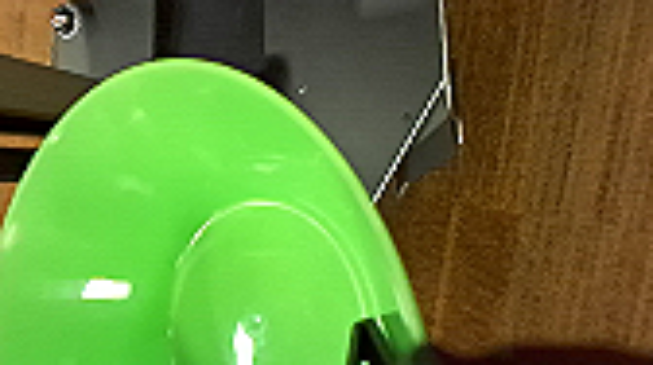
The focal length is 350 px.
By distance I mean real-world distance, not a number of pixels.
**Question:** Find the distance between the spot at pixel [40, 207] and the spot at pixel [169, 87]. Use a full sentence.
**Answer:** From the spot at pixel [40, 207] to the spot at pixel [169, 87] it is 87 mm.

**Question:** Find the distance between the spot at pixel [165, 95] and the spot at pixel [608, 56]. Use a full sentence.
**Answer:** From the spot at pixel [165, 95] to the spot at pixel [608, 56] it is 715 mm.

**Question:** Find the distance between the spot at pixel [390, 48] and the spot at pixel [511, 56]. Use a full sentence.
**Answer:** From the spot at pixel [390, 48] to the spot at pixel [511, 56] it is 342 mm.

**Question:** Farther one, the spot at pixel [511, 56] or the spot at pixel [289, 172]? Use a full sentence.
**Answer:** Depth comparison of the spot at pixel [511, 56] and the spot at pixel [289, 172]: the farther is the spot at pixel [511, 56].

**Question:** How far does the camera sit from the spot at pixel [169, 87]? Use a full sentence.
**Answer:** The distance between the lens and the spot at pixel [169, 87] is 154 mm.

